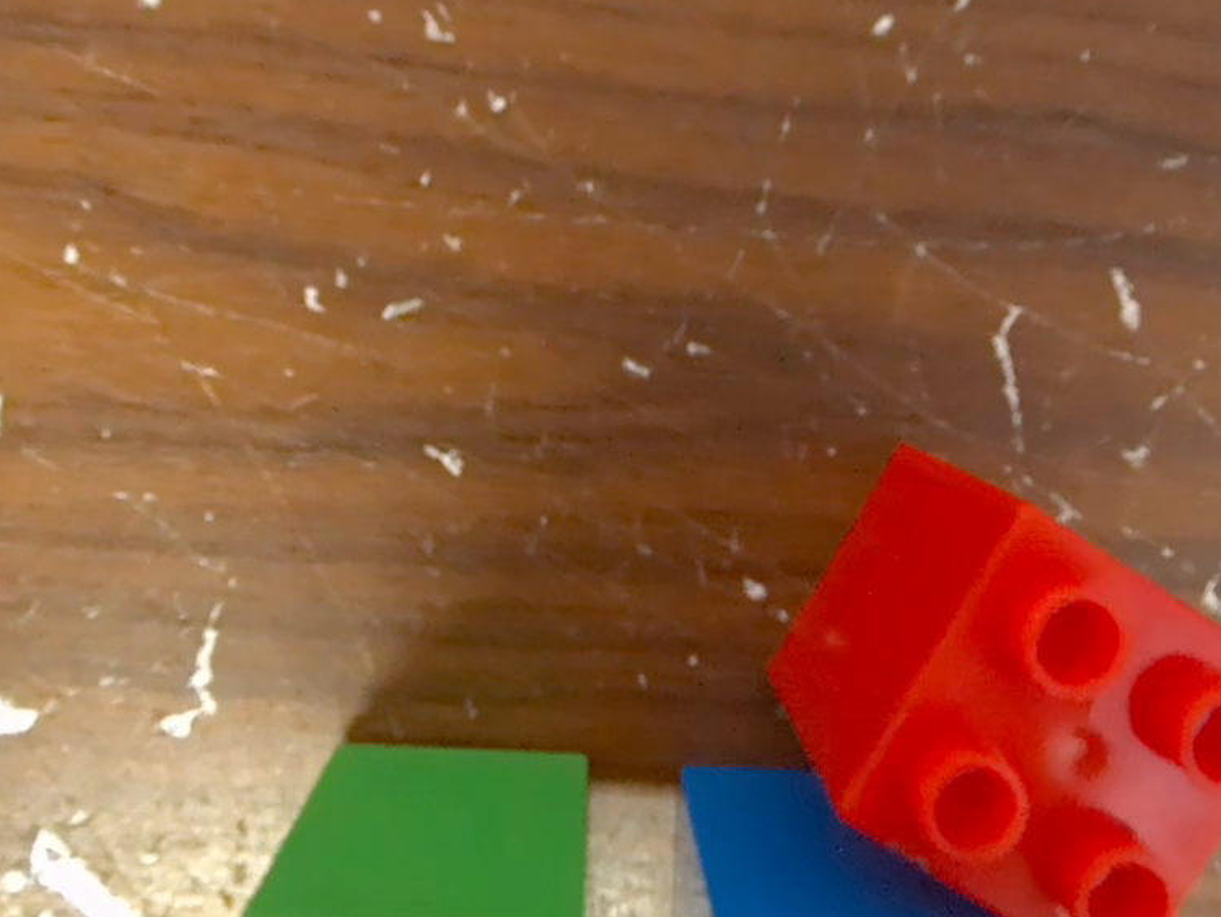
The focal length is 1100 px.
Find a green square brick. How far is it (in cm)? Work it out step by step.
Pixel: (440, 842)
Endpoints: (289, 834), (585, 848)
Span in pixels = sqrt((585 - 289)^2 + (848 - 834)^2) = 296 px
Actual span: about 3.1 cm
Distance from the camera = focal length * actual span / span in pixels = 1100 * 3.1 / 296 = 11.5 cm
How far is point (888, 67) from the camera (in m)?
0.13
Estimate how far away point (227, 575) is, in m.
0.14
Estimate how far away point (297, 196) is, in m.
0.13
